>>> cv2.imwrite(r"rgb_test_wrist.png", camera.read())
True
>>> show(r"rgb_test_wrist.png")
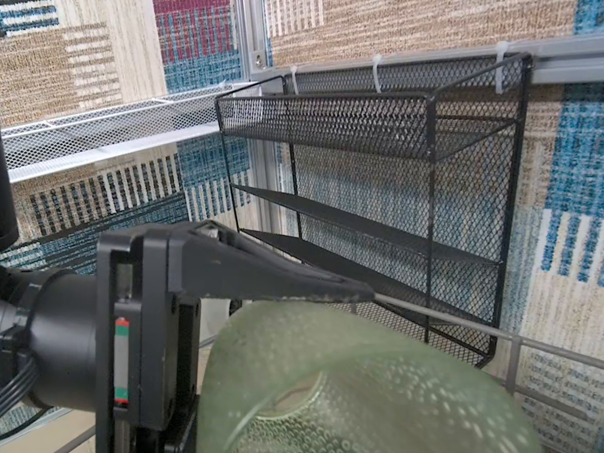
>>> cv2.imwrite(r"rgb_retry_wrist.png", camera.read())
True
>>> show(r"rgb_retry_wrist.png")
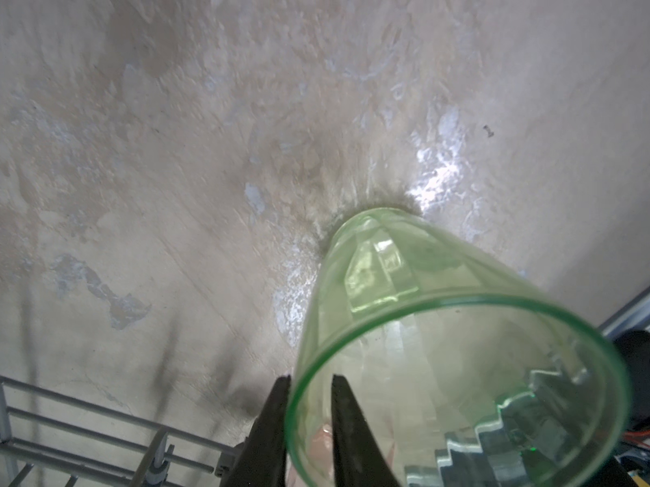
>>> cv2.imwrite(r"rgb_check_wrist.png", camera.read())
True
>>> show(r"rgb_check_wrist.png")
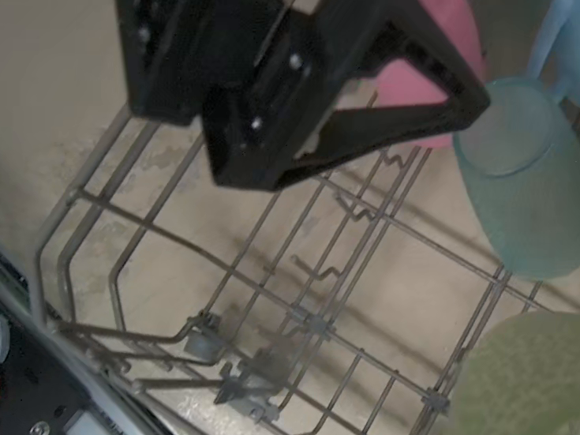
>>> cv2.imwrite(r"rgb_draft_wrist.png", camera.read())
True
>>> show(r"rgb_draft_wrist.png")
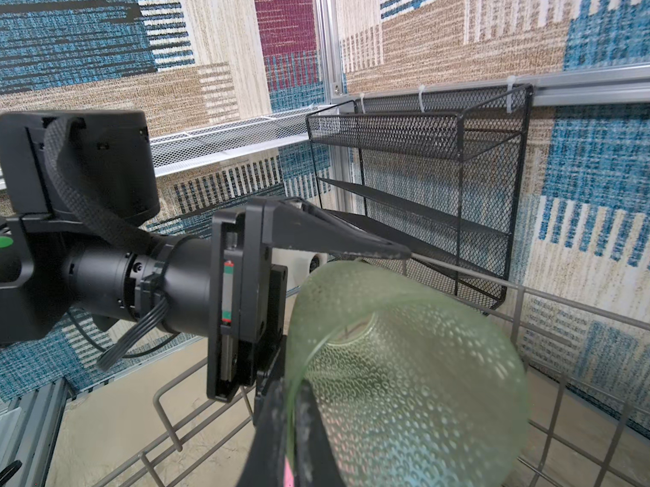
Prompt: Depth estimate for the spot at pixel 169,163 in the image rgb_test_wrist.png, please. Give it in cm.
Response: 65.6 centimeters.

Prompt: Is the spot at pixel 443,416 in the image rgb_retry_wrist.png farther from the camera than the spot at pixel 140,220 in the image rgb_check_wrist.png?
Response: No.

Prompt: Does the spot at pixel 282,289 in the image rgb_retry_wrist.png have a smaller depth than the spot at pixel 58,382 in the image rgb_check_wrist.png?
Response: Yes.

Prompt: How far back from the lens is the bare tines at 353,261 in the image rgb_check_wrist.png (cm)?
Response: 40.1 centimeters.

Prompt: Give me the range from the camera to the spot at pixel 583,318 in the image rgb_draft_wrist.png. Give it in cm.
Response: 44.0 centimeters.

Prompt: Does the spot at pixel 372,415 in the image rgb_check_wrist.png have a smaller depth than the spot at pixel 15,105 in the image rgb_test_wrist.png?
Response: Yes.

